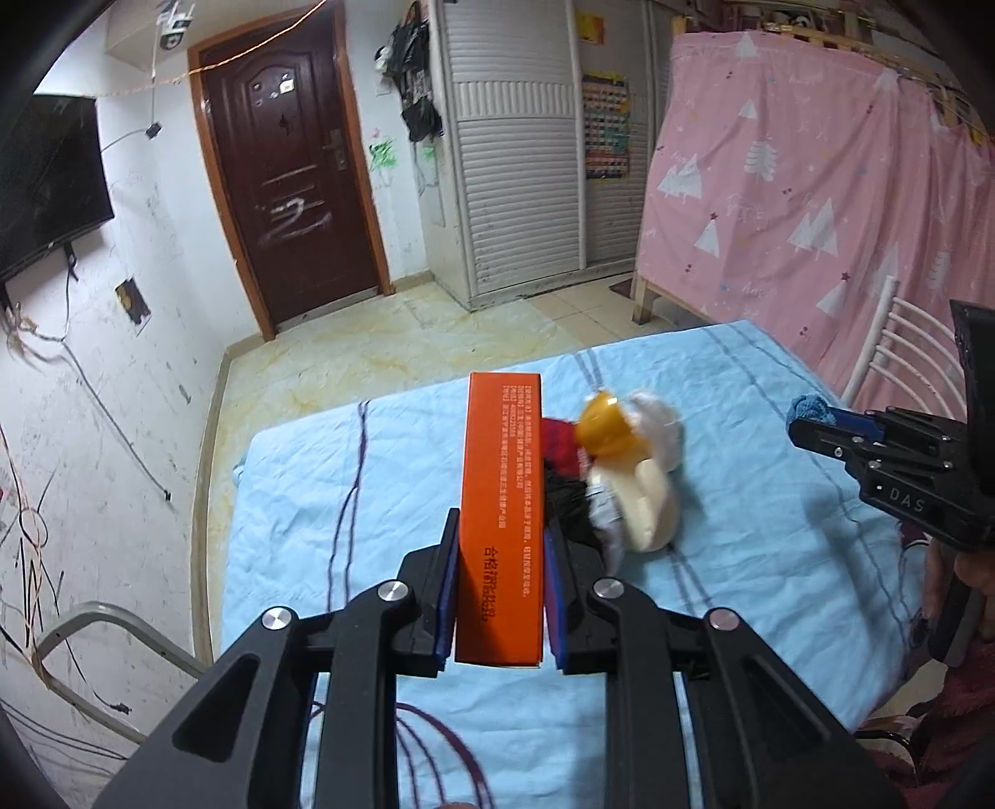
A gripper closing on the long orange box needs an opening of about 2.3cm.
